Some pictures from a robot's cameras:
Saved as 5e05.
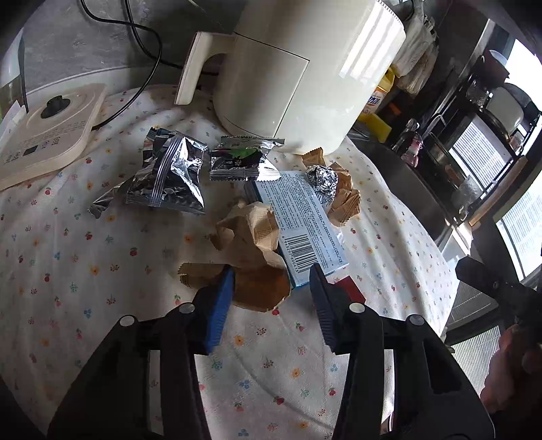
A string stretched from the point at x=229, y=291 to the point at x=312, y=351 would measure 9.4 centimeters.
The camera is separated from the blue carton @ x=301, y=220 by 17.5 centimeters.
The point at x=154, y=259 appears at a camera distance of 13.3 centimeters.
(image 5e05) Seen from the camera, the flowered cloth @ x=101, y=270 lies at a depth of 11.3 centimeters.
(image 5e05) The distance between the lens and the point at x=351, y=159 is 33.7 centimeters.
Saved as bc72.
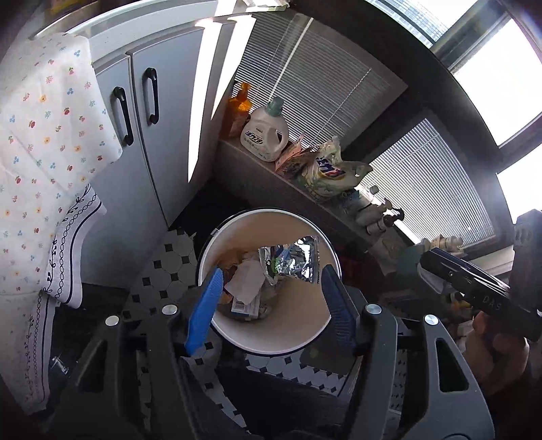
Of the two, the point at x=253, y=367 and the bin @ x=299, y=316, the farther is the point at x=253, y=367.
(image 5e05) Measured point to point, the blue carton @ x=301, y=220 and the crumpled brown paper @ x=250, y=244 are 7.4 centimeters apart.
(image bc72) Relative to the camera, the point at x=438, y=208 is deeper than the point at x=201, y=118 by 15.5 centimeters.
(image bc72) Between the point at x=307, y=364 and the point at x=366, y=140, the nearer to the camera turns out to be the point at x=366, y=140.
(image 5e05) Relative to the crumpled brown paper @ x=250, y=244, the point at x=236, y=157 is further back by 6.3 centimeters.
